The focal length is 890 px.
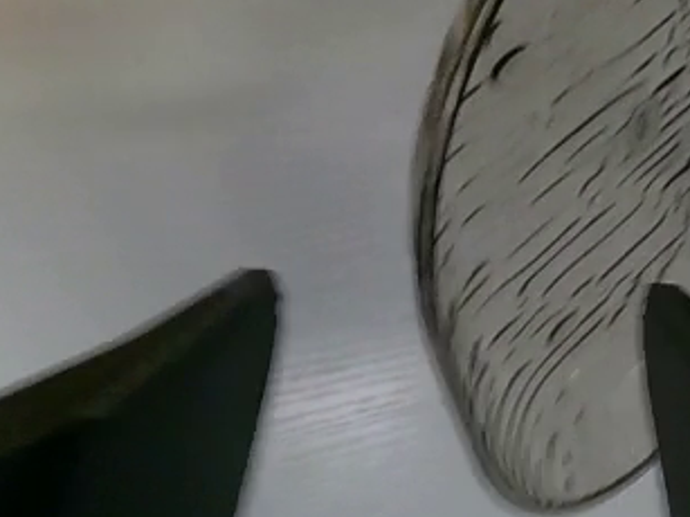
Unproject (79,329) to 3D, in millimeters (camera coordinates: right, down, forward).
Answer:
(-77, 20, 281)

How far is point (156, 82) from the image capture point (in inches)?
10.82

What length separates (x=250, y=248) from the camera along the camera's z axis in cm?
29.7

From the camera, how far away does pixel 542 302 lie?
15.9 centimetres

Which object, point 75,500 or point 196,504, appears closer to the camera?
point 75,500

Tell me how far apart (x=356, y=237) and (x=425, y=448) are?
88 mm

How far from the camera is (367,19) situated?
297 mm

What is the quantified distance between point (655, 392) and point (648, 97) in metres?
0.060

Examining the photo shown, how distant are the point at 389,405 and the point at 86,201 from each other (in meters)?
0.129

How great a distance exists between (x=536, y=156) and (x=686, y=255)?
6.6 centimetres

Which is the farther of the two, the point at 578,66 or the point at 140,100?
the point at 140,100

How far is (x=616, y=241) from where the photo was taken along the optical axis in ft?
0.556

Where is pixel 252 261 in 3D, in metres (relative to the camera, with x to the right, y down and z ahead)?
(-0.029, 0.001, 0.298)

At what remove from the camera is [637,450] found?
7.67 inches

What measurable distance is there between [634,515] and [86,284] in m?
0.260

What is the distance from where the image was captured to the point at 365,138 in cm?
30.6

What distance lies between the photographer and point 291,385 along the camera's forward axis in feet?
1.023

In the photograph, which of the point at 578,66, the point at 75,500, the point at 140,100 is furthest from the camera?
the point at 140,100

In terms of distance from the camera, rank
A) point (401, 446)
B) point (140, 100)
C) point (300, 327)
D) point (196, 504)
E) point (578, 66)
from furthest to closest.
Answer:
1. point (401, 446)
2. point (300, 327)
3. point (140, 100)
4. point (578, 66)
5. point (196, 504)

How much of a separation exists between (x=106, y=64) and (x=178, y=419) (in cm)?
18.1

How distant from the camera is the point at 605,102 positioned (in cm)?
15.1

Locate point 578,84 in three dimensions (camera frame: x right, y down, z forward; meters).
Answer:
(0.039, -0.029, 0.144)

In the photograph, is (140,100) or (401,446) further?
(401,446)
